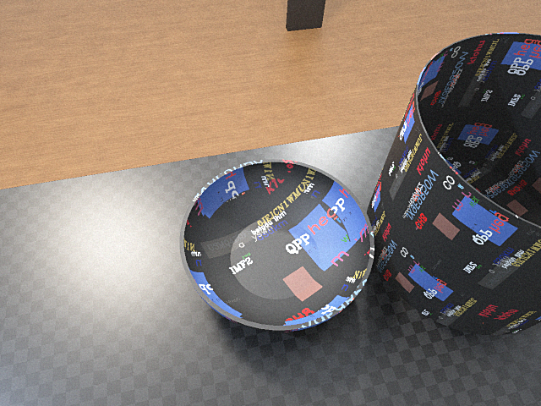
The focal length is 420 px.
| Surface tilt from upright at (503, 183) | 90° |
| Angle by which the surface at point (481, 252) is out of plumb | 0° |
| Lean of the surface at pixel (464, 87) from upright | 0° |
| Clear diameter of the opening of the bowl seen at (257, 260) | 6.5 inches |
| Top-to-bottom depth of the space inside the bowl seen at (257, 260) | 1.8 inches |
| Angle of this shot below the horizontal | 56° |
